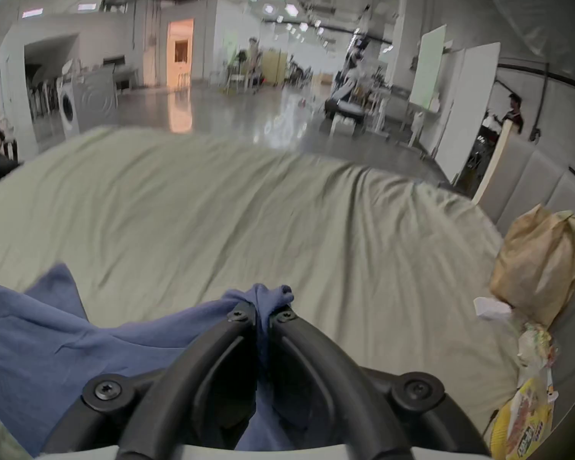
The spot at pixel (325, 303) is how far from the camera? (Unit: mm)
about 322 mm
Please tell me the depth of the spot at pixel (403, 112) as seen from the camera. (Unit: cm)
about 388.4 cm
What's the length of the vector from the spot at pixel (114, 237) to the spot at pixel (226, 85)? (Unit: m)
about 6.161 m
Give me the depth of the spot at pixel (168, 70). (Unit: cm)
about 486.2 cm
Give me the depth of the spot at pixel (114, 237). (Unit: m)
about 0.325 m
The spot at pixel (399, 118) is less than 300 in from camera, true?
yep
